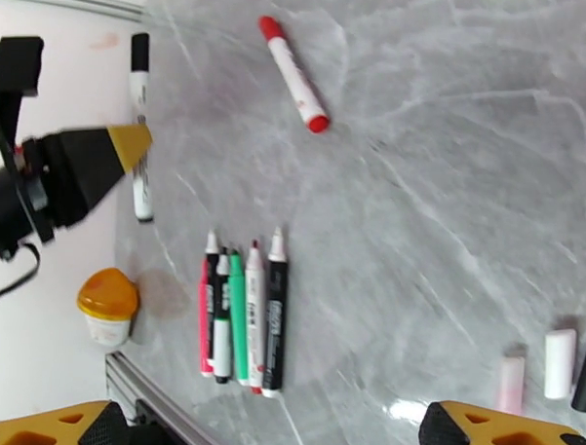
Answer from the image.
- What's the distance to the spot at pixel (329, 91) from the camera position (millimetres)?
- It's 303 millimetres away.
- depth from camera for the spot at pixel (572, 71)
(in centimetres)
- Approximately 16.1 centimetres.
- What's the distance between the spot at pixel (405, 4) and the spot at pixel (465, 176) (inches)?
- Close to 5.1 inches.
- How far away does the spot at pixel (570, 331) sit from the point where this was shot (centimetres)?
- Somewhere near 15.3 centimetres.
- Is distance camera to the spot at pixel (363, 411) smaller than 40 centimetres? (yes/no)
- yes
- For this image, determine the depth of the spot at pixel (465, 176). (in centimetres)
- About 21.4 centimetres from the camera.
